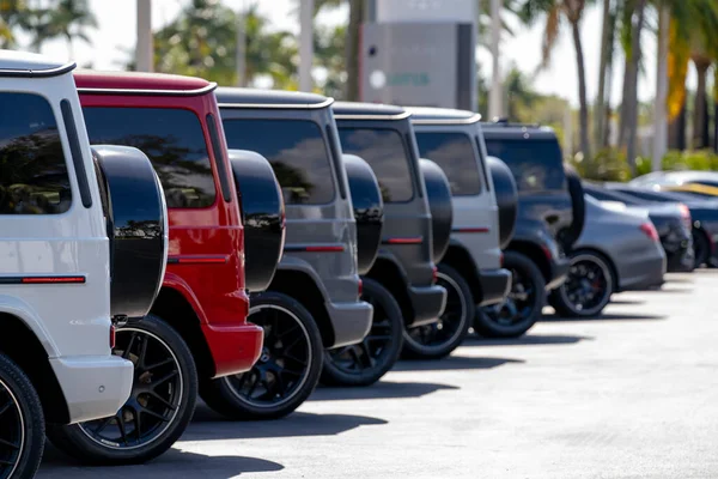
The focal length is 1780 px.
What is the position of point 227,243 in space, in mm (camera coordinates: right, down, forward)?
(-719, 23, 9781)

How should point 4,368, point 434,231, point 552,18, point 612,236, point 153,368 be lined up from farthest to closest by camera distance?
point 552,18
point 612,236
point 434,231
point 153,368
point 4,368

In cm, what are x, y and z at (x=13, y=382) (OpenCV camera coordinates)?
(-142, 59, 733)

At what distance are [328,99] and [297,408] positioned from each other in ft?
6.66

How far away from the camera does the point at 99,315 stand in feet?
25.2

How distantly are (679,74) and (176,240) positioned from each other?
47.3 m

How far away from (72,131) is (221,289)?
225 centimetres

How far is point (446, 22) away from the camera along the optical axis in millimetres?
26344

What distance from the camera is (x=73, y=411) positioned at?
7652mm

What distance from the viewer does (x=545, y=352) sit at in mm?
15984

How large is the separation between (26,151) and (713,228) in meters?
24.2

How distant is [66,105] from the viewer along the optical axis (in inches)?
301

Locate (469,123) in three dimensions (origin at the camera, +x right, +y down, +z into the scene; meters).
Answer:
(0.97, -1.01, 15.66)

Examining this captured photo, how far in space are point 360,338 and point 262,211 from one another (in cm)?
191

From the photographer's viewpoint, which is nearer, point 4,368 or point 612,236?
point 4,368

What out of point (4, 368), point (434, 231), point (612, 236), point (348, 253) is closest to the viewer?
point (4, 368)

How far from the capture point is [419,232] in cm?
1355

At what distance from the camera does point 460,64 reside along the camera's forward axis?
26.2 metres

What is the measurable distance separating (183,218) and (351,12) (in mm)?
20831

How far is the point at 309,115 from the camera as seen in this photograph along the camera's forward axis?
38.1 ft

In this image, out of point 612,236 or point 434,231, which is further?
point 612,236

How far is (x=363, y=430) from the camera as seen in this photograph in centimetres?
1052

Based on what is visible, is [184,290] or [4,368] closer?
[4,368]
